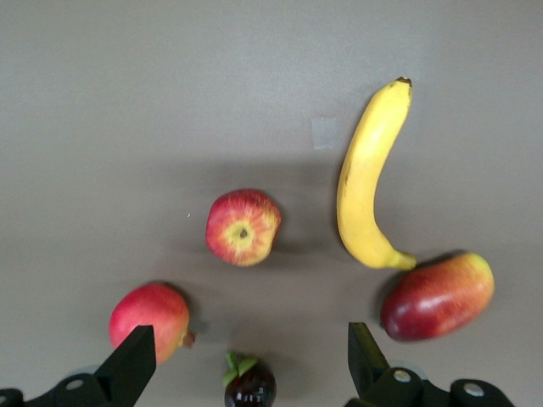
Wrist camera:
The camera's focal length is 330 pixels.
### How much left-right adjustment before the fingers are lined up with the mango-like fruit at pixel (437, 295)?
a: right: 0.17m b: left: 0.17m
a

### Could you work out the full three-part move from my fingertips to the dark fruit at pixel (249, 386)?
a: left: 0.02m, up: 0.15m, forward: 0.17m b: left: 0.02m, down: 0.15m, forward: 0.17m
b

### How far from the tips of my gripper is the apple?
a: 0.07m b: 0.13m c: 0.03m d: 0.27m
b

### How would you describe where the banana is, relative to the fingers, on all three gripper axes?
a: right: 0.10m, up: 0.07m, forward: 0.15m b: left: 0.10m, up: 0.07m, forward: 0.15m c: right: 0.10m, down: 0.07m, forward: 0.15m d: left: 0.10m, down: 0.07m, forward: 0.15m
a

### How far forward until the jaws are level with the mango-like fruit at pixel (437, 295)?
a: 0.14m b: 0.09m
a

